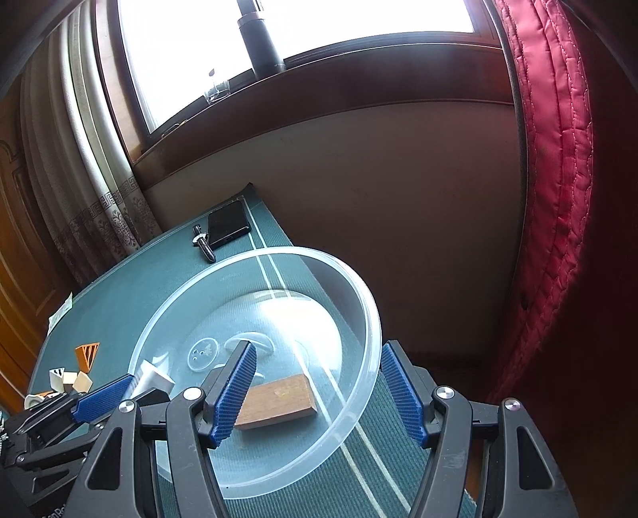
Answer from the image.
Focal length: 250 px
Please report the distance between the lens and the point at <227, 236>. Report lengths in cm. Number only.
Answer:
35.8
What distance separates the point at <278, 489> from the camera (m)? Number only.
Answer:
0.086
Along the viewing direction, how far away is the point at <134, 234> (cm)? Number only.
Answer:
65.8
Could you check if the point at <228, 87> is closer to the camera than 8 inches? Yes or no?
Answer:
no
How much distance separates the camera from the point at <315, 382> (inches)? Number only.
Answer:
6.4
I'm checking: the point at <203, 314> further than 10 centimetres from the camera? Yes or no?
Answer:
yes
